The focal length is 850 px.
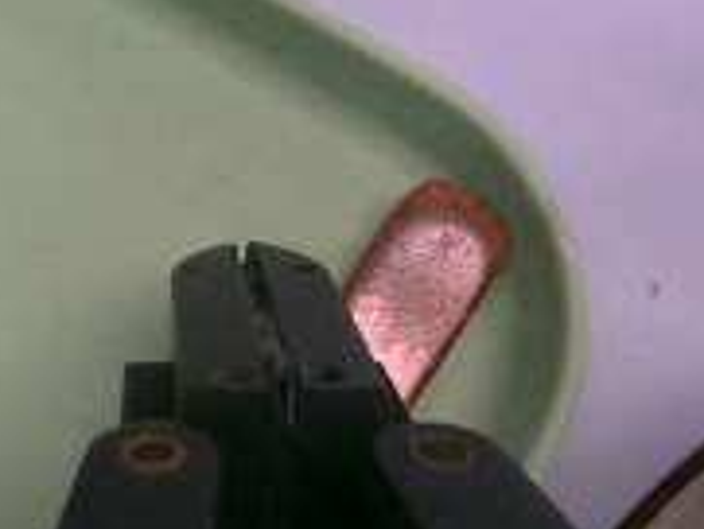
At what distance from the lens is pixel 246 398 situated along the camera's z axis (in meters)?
0.073

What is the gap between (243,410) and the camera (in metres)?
0.073

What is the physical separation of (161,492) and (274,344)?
0.024 m

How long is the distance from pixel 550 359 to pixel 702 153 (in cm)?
5.0

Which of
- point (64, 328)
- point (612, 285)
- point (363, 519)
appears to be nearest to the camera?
point (363, 519)

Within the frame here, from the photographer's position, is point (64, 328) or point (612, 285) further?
point (612, 285)

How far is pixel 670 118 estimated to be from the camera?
147 mm

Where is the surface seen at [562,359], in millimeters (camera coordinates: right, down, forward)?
(26, 12, 117)

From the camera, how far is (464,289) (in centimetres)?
12.1

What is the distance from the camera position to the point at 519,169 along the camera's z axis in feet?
0.400

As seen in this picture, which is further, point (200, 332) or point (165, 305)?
point (165, 305)

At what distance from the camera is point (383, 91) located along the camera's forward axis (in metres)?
0.125

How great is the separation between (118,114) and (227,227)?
0.077 feet

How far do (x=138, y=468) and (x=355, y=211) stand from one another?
6.7 centimetres

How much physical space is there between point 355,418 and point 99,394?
48mm

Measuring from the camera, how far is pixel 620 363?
0.134 metres

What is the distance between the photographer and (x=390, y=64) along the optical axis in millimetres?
122

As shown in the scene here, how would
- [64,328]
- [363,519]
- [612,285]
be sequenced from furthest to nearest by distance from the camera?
[612,285] > [64,328] > [363,519]

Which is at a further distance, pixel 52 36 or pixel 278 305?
pixel 52 36

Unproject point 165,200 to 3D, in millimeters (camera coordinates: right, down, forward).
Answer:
(-27, -9, 119)

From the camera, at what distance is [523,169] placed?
122 millimetres

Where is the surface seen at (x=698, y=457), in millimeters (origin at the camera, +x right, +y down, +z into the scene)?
(35, 20, 97)

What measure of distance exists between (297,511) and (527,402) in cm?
5.1
